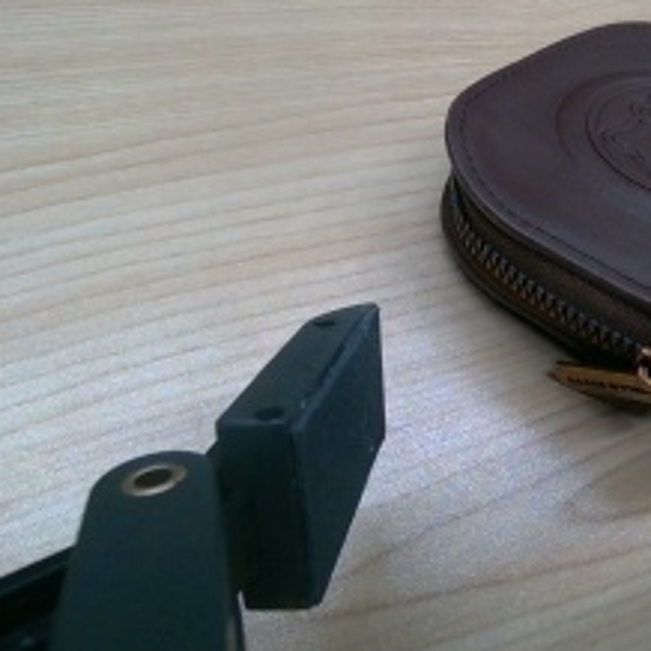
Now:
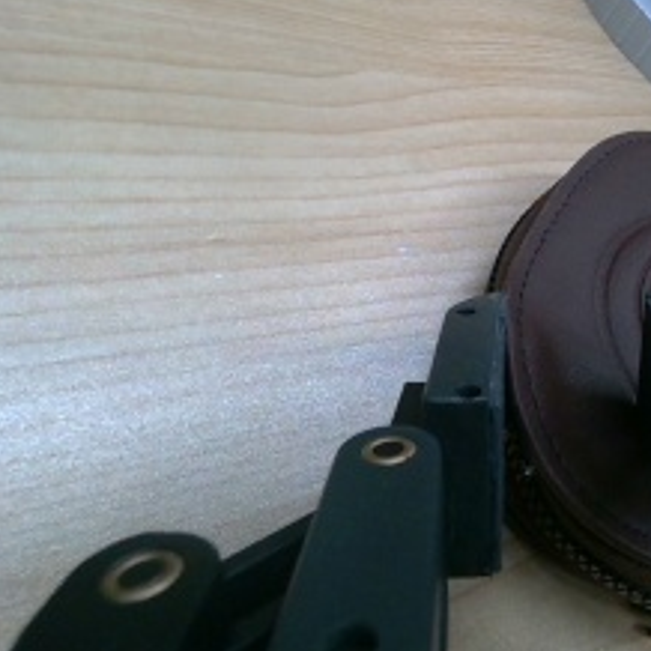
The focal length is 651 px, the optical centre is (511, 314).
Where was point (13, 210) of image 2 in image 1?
[339, 212]
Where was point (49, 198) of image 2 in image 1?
[357, 201]
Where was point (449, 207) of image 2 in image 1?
hidden
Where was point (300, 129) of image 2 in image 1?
hidden
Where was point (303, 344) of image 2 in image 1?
hidden
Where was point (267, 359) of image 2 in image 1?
hidden
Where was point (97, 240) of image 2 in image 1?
[392, 223]
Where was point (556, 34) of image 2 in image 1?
out of view
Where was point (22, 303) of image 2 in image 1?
[360, 267]
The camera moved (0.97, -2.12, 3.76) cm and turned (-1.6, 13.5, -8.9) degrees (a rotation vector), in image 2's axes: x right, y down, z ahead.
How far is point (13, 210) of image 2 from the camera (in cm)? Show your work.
In image 1: (339, 212)
Lens distortion: small
Without the rotation = (339, 212) rotated by (1.6, -13.5, 8.9) degrees = (182, 142)
Parallax in x = 182 − 13 = 169 px
Pixels from centre = 182 − 511 = -329 px
Depth = (focal length × move right − pixels from centre × move ahead) / parallax = (651 × 0.97 − (-329) × 3.76) / 169 = (631.47 − (-1237.04)) / 169 = 1868.51 / 169 = 11.1 cm
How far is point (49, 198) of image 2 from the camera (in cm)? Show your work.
In image 1: (357, 201)
Lens distortion: small
Without the rotation = (357, 201) rotated by (1.6, -13.5, 8.9) degrees = (205, 134)
Parallax in x = 205 − 49 = 156 px
Pixels from centre = 205 − 511 = -306 px
Depth = (focal length × move right − pixels from centre × move ahead) / parallax = (651 × 0.97 − (-306) × 3.76) / 156 = (631.47 − (-1150.56)) / 156 = 1782.03 / 156 = 11.4 cm
